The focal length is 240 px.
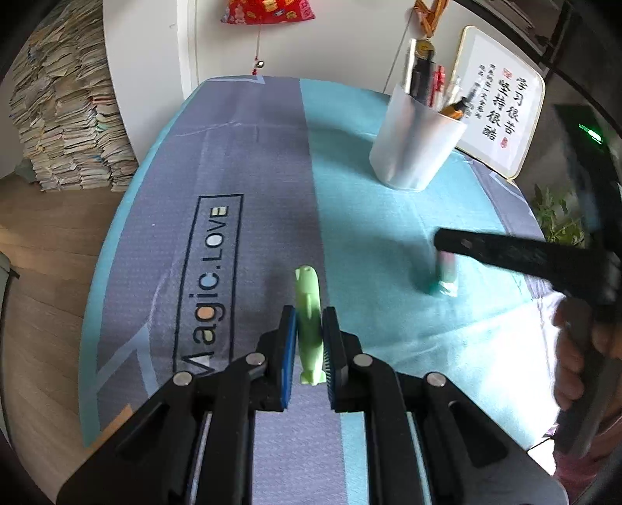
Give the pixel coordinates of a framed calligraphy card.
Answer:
(501,104)

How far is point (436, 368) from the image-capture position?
141 mm

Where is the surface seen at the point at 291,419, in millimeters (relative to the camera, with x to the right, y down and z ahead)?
(-12, 96, 114)

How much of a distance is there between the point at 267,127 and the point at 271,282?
184mm

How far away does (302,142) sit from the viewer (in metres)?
0.235

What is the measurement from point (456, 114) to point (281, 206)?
0.163 metres

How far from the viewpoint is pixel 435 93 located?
17.2 cm

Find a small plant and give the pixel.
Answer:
(560, 217)

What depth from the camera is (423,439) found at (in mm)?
48

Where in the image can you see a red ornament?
(264, 9)

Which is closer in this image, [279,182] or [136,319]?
[136,319]

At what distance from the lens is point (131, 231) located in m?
0.151

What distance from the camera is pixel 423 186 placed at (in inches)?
8.93

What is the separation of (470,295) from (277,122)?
0.896 ft

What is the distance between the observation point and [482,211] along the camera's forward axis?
9.47 inches

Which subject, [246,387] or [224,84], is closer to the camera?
[246,387]

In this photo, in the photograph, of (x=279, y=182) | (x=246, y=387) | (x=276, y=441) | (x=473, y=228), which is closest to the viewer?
(x=246, y=387)

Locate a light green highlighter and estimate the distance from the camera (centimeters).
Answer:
(308, 306), 11.9 centimeters

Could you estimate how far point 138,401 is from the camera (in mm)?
95

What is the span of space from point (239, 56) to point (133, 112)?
1.127ft

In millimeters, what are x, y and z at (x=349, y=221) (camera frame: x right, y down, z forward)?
(30, -27, 192)
